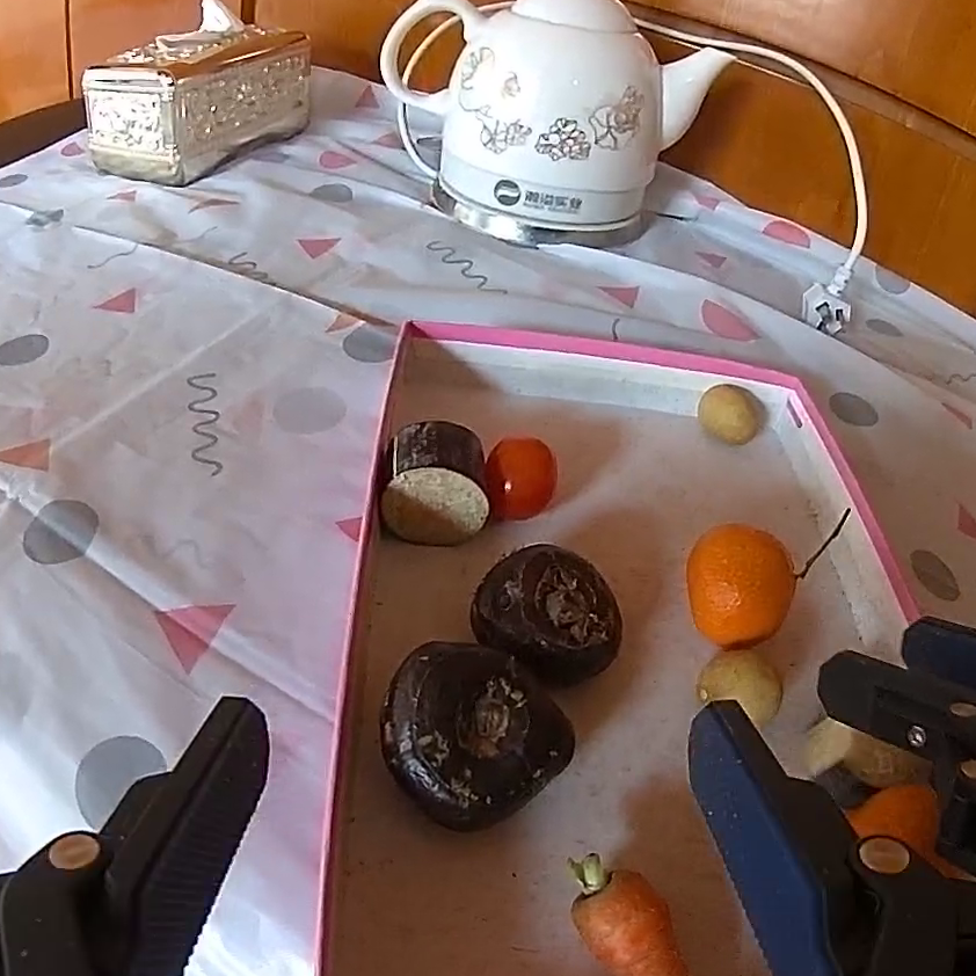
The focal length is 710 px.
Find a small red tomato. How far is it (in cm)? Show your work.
Pixel: (524, 475)
Edges: (518, 436), (524, 518)
Apparent size = sqrt((524 - 518)^2 + (518 - 436)^2) = 82 px
Actual size: about 2.8 cm
Distance = focal length * actual size / apparent size = 710 * 2.8 / 82 = 24.2 cm
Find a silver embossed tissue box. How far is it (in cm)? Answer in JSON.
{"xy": [176, 103], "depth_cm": 41.1}
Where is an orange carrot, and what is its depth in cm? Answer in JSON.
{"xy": [620, 915], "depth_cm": 14.3}
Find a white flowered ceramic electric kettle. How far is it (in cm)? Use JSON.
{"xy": [555, 109], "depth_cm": 37.1}
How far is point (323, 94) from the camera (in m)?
0.578
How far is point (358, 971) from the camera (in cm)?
14.3
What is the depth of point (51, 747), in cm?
17.2
